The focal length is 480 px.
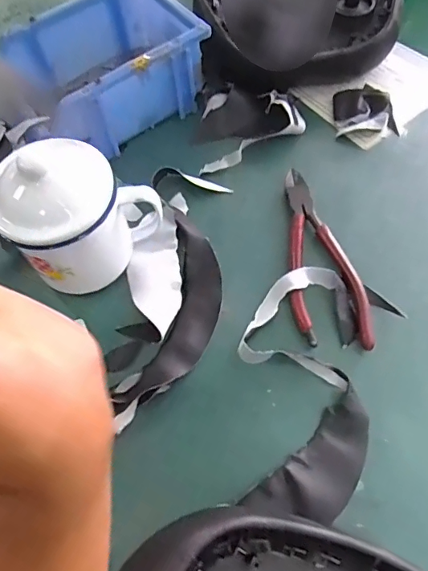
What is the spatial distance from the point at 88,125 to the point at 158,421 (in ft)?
0.805

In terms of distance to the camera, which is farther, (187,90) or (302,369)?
(187,90)

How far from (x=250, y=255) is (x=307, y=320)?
6.9 cm

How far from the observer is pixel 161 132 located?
0.464 metres

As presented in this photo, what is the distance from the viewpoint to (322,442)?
1.022 feet

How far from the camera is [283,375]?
337 millimetres

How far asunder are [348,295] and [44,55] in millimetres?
351

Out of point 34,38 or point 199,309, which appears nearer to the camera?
point 199,309

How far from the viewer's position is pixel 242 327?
13.83 inches

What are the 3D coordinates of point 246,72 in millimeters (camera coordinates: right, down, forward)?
(29, -190, 426)

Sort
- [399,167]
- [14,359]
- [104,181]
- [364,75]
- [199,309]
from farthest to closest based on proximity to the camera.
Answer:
[364,75] → [399,167] → [199,309] → [104,181] → [14,359]

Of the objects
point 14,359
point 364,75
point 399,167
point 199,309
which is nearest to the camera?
point 14,359

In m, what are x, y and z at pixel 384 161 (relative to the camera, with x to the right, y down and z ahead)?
(0.148, -0.108, 0.420)

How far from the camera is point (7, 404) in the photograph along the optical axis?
11.9 cm

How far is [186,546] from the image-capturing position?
20.3 cm

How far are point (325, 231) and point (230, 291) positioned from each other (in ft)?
0.295

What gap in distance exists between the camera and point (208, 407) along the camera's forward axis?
329 millimetres

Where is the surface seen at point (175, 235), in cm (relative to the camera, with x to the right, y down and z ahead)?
(-3.1, -4.0, 38.8)

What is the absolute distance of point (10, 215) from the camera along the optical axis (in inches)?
12.30

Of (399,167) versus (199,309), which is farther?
(399,167)

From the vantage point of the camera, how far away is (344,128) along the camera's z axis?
43.3cm

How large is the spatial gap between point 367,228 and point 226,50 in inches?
7.82

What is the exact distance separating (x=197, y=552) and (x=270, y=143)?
338mm
